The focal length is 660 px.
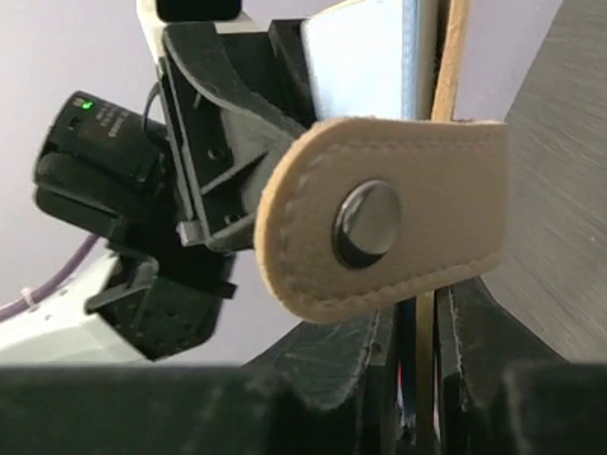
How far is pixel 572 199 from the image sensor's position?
50.7cm

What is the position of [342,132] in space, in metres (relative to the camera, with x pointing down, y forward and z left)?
(-0.010, 0.070, -0.004)

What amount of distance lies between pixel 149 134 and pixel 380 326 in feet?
0.971

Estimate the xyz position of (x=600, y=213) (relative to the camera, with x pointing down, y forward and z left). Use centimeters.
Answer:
(-1.0, 46.4, -22.3)

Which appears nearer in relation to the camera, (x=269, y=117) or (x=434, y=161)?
(x=434, y=161)

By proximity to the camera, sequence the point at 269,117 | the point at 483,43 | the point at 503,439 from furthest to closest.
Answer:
1. the point at 483,43
2. the point at 269,117
3. the point at 503,439

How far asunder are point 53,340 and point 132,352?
49mm

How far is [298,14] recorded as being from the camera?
2.391 ft

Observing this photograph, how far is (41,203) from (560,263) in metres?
0.359

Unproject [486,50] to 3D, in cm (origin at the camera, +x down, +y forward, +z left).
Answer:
(-21.0, 74.5, -21.6)

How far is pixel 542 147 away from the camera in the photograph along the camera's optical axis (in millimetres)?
590

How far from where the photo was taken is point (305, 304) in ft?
0.237

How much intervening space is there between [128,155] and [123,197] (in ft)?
0.078

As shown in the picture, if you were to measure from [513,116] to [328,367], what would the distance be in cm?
65.3

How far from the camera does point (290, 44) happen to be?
0.982ft

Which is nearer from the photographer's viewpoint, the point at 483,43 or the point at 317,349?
the point at 317,349

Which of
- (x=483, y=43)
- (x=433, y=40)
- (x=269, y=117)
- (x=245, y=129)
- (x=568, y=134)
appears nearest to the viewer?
(x=433, y=40)

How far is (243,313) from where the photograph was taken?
0.853m

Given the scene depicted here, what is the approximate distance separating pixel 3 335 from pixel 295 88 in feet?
0.933

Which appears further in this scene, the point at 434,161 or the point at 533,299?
the point at 533,299

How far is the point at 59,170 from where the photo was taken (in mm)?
365

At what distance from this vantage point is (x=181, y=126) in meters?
0.293

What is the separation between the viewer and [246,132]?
0.271 meters
